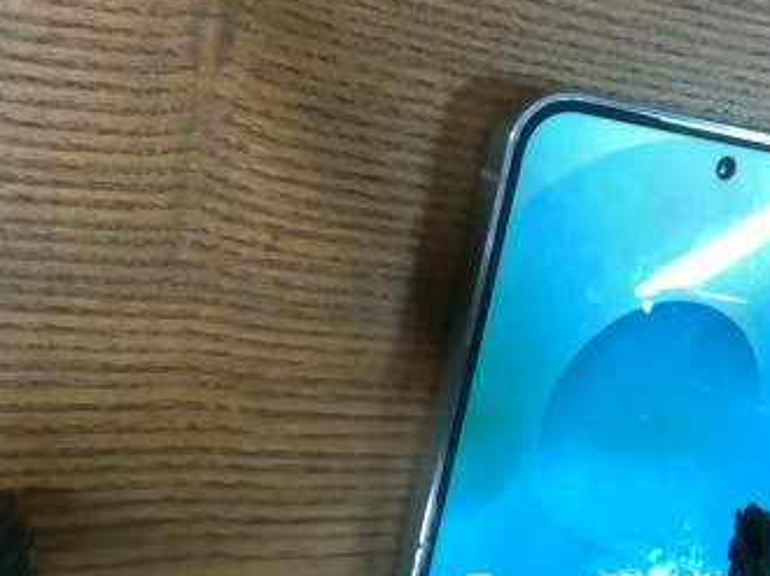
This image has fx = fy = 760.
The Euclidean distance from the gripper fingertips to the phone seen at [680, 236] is 61 millimeters.
